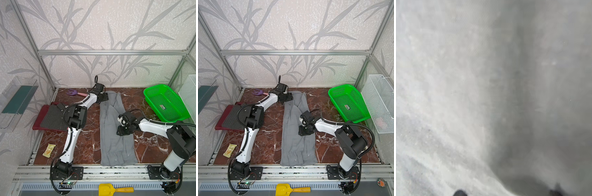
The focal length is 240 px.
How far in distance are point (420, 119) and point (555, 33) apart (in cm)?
7.6

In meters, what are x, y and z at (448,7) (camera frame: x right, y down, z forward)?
(-0.018, -0.033, 0.089)

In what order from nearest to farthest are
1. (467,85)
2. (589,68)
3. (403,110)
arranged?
(589,68), (467,85), (403,110)

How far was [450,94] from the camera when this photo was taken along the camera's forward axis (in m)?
0.103

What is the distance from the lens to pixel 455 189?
0.399 ft

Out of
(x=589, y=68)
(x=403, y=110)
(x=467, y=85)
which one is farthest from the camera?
(x=403, y=110)

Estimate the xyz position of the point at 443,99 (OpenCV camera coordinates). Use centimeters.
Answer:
(-2.2, 0.0, 10.6)

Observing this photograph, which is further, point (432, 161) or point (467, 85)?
point (432, 161)

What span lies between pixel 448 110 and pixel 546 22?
5.6 cm

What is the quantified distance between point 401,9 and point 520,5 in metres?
0.056

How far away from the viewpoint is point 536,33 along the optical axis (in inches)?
3.05

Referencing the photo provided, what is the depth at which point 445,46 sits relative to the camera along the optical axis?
9.6 cm

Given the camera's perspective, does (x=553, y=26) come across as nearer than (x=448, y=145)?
Yes

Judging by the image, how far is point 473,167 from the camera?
109 millimetres

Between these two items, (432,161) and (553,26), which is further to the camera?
(432,161)

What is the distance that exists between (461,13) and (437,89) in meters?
0.034

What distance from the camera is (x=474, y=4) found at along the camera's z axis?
82 millimetres

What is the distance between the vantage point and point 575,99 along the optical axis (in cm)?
7.9

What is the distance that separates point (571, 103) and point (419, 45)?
0.067 metres

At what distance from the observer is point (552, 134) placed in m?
0.087

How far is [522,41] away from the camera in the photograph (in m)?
0.081

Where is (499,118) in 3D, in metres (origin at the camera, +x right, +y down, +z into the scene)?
(0.002, 0.007, 0.094)

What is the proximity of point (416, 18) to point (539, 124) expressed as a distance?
65 millimetres
